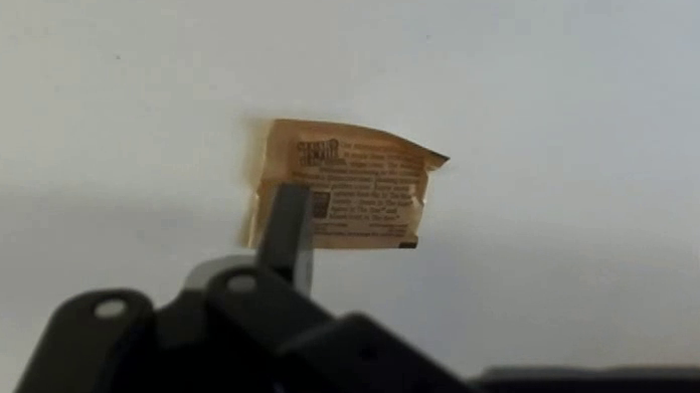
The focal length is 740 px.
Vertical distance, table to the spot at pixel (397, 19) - 0.0 cm.
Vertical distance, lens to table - 21.3 cm.
